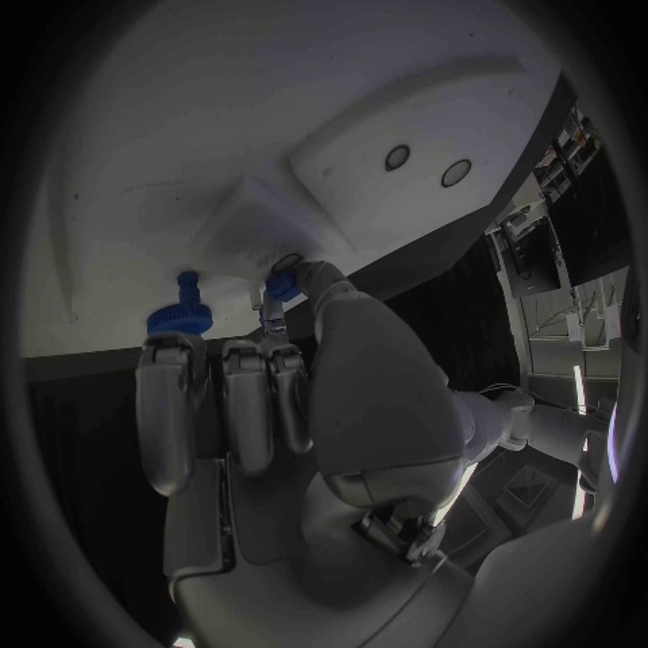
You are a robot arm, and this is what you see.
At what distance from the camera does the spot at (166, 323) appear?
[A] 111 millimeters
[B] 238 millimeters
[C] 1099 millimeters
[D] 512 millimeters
[A] 111 millimeters
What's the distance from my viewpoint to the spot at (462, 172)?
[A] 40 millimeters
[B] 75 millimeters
[B] 75 millimeters
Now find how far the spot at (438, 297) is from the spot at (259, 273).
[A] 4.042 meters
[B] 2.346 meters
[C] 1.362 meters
[C] 1.362 meters
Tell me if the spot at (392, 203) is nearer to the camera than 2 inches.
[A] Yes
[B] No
[B] No
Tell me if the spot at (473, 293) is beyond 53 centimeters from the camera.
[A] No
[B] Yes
[B] Yes
